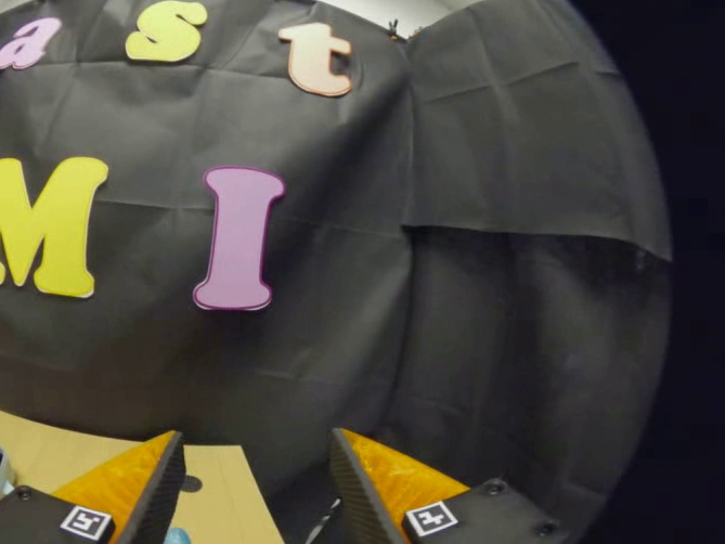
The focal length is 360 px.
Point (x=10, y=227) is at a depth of 17.9 in.
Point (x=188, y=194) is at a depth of 25.1 in.
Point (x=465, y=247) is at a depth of 34.9 in.
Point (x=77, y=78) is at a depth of 20.3 in.
